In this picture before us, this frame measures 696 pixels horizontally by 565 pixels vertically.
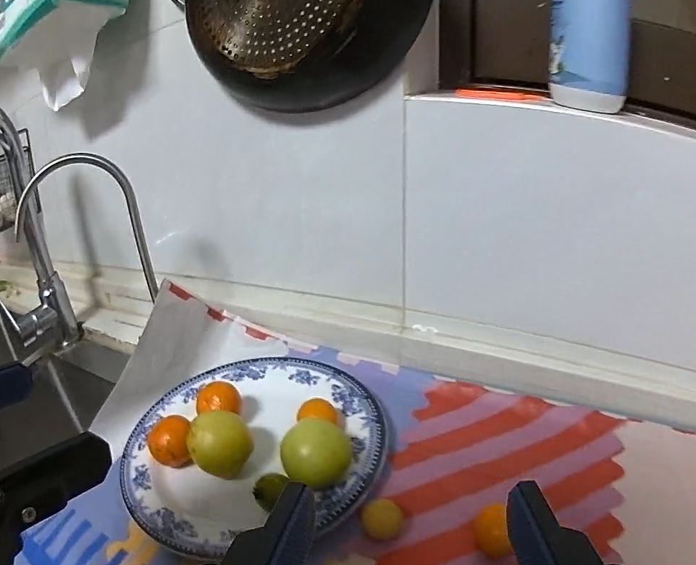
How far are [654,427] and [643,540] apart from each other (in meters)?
0.112

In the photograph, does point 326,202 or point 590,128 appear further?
point 326,202

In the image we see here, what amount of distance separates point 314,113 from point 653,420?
384 millimetres

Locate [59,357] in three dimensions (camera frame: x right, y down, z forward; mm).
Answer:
(-416, 82, 531)

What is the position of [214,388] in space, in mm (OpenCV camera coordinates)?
(-111, 82, 344)

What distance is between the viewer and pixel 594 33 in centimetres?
23.6

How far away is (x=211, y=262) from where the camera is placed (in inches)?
19.10

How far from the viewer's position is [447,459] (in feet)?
0.989

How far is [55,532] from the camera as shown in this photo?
9.85 inches

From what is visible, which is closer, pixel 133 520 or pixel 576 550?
pixel 576 550

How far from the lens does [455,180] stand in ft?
1.064

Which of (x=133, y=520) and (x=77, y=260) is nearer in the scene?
(x=133, y=520)

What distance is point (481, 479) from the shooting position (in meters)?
0.281

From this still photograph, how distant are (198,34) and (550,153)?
29.9 cm

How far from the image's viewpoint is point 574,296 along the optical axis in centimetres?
31.3

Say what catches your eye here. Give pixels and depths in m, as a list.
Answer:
- blue-and-white plate (146,502): 0.270 m

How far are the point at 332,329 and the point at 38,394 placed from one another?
404 millimetres

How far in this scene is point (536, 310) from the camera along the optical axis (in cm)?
33.3
